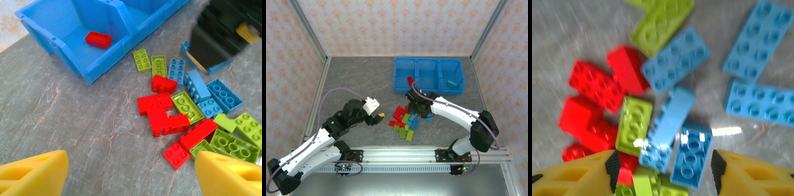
Q: please estimate depth for the red brick at column 98, row 39
A: About 41.5 centimeters.
Q: please estimate depth for pixel column 205, row 73
A: About 34.8 centimeters.
Q: please estimate depth for pixel column 62, row 159
A: About 8.8 centimeters.
Q: please estimate depth for pixel column 200, row 122
A: About 26.7 centimeters.
